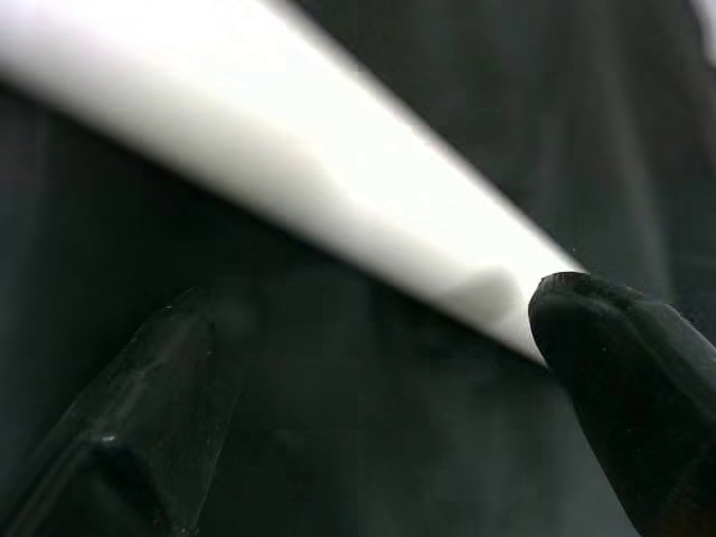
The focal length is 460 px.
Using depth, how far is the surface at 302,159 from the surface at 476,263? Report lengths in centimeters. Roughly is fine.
5 cm.
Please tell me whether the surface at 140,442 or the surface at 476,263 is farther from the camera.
The surface at 476,263.
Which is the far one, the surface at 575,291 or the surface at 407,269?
The surface at 407,269.
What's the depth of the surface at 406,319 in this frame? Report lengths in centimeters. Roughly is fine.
12 cm.
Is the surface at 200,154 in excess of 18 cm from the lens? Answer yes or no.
No.
